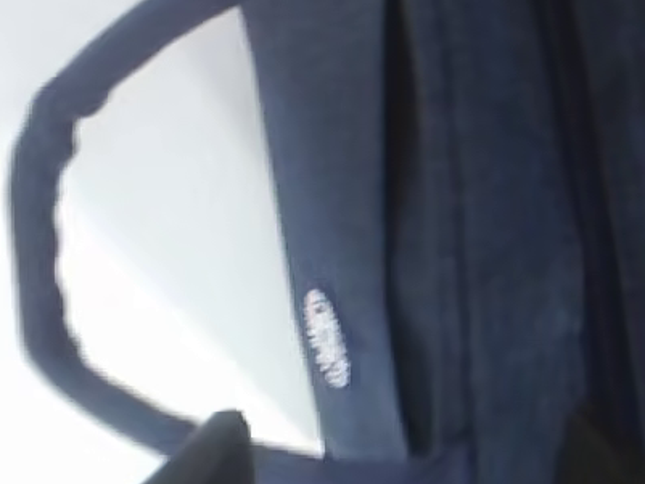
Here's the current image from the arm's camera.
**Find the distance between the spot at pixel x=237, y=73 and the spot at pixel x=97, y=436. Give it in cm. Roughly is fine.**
approximately 15 cm

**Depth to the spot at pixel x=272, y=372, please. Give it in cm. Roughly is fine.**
approximately 33 cm

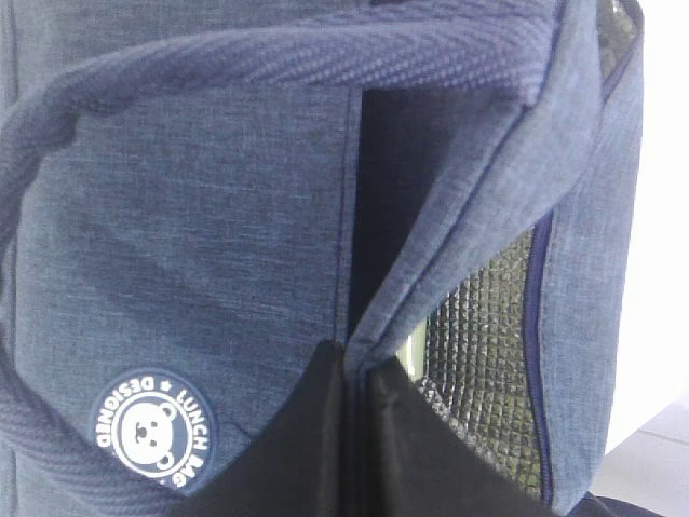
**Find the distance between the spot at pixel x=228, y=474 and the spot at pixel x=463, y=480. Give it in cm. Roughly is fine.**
approximately 3 cm

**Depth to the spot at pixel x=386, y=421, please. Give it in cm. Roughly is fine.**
approximately 9 cm

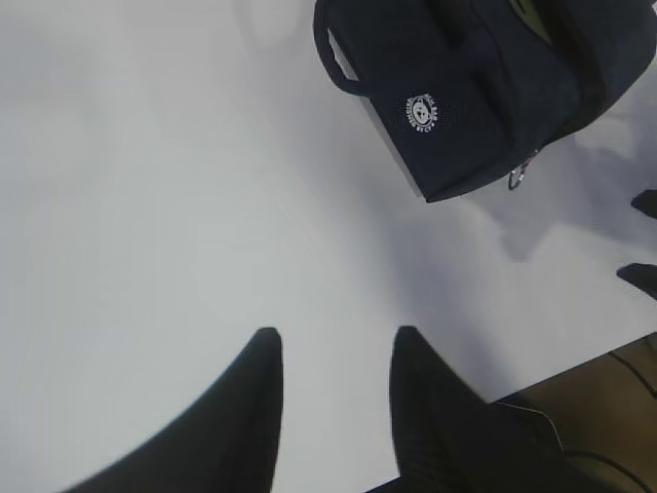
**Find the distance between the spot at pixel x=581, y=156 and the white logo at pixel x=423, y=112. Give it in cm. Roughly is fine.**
approximately 21 cm

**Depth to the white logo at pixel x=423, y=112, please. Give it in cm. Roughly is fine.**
approximately 42 cm

